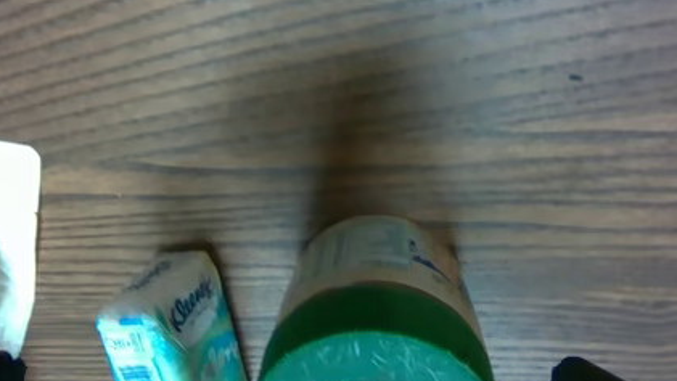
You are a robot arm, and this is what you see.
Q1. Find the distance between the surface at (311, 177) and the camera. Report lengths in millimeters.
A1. 201

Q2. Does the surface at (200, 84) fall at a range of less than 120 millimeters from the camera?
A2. no

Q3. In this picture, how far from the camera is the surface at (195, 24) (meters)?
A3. 0.187

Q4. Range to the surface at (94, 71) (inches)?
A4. 7.7

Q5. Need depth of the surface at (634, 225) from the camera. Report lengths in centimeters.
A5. 19.8

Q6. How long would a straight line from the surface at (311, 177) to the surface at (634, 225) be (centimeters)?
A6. 12.0

